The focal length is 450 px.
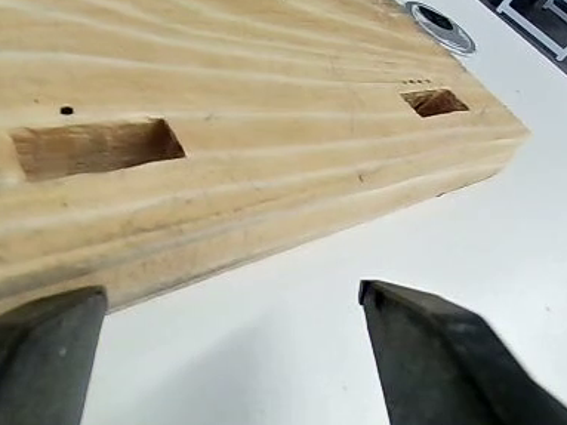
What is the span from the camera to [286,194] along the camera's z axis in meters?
0.123

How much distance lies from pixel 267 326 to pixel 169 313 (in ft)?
0.095

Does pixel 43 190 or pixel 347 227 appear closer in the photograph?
pixel 43 190

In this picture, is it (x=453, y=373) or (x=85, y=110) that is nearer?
(x=453, y=373)

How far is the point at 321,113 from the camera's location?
158 mm

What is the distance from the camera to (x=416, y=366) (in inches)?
3.00

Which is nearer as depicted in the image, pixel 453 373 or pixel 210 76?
pixel 453 373

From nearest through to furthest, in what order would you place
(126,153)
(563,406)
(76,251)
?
(563,406), (76,251), (126,153)

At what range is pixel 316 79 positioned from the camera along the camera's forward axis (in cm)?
17.1

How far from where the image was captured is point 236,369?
0.384ft

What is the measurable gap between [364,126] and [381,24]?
0.100 meters

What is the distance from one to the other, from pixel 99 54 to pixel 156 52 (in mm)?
18

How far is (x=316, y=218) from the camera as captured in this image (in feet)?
0.474

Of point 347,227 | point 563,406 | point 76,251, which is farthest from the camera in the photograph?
point 347,227

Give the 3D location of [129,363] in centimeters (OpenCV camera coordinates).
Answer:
(-3.8, 3.7, 10.7)

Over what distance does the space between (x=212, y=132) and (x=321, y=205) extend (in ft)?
0.130

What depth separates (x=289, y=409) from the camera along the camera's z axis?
0.116 m

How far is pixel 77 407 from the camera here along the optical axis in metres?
0.077

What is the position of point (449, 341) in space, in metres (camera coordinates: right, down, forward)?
(0.025, 0.019, 0.068)

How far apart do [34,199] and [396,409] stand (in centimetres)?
8.2

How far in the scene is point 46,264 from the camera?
82 millimetres

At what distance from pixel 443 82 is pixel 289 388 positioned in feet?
0.560

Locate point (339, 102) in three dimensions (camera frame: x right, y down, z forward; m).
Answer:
(0.020, -0.040, 0.169)
